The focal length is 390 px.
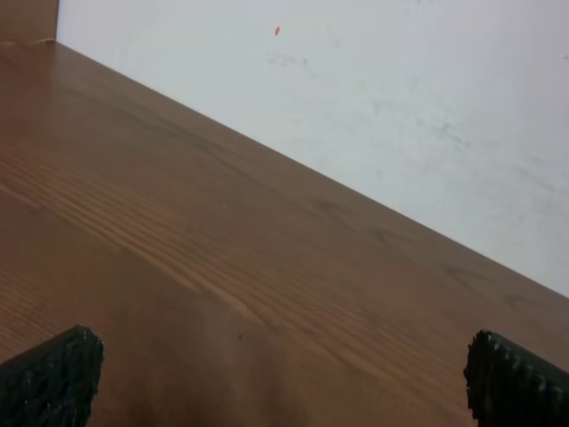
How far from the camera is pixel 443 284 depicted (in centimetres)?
48.9

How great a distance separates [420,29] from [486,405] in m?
0.523

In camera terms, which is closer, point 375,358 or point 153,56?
point 375,358

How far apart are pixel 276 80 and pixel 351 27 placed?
0.420 ft

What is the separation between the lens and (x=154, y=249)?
34.4 centimetres

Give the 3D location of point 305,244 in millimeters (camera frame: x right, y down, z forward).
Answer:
(24, 36, 441)

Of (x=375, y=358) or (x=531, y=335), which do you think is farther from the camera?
(x=531, y=335)

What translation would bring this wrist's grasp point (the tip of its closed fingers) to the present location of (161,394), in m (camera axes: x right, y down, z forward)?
(-0.078, 0.081, 0.149)

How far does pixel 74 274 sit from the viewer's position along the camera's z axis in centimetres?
29.1

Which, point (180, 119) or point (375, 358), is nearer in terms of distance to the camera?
point (375, 358)

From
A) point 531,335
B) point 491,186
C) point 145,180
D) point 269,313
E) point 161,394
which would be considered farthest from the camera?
point 491,186

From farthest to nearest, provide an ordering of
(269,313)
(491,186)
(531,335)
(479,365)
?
(491,186), (531,335), (269,313), (479,365)

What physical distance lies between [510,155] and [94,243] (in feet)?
1.759

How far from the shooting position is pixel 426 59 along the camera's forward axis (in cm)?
51.7

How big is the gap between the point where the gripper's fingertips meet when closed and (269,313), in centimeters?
24.7

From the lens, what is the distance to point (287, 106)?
589 millimetres

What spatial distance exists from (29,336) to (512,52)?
0.591 m

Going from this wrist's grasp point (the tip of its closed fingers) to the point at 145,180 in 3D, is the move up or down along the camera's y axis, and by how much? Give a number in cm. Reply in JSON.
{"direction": "up", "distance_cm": 6.9}

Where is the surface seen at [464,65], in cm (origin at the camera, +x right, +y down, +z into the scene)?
(23.9, -19.7, 50.8)

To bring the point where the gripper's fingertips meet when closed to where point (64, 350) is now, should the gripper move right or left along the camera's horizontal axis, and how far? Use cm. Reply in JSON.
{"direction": "left", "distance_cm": 4.7}

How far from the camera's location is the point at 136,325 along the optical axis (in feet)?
0.909

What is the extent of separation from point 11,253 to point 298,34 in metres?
0.444

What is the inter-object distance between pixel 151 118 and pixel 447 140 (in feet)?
1.395

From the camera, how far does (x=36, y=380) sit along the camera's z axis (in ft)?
0.242

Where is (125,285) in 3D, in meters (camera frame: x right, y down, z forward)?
(-0.125, 0.056, 0.301)

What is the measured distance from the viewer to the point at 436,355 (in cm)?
37.5

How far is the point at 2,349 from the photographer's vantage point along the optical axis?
0.752 feet
